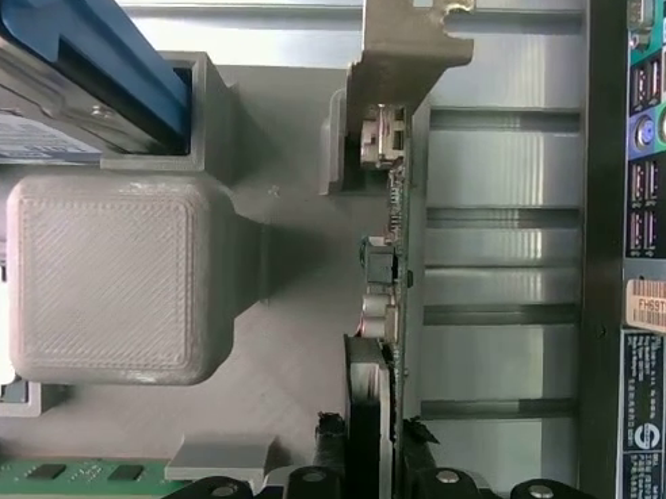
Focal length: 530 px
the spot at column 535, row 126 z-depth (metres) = 0.217
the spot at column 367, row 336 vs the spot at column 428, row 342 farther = spot at column 428, row 342
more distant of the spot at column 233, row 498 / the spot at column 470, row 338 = spot at column 470, row 338
